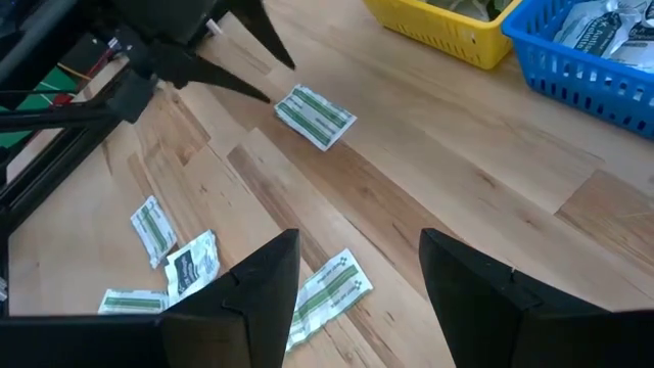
Operator: How far must the end effector travel sideways and vertically to aim directly at the blue bin located at (603, 87)? A rough figure will do.
Robot: right 13cm and up 4cm
Operator: how much sideways and how much vertical for the gripper to target the white packet located at (191, 267)
A rough figure will do.
Robot: left 14cm and down 11cm
Operator: To grab the pale green-and-white strip packet located at (150, 223), do I steer left or right?
Robot: left
Operator: How far should I advance the hand so its fingertips are level with the white packet located at (191, 267)? A rough figure will do.
Robot: roughly 15cm
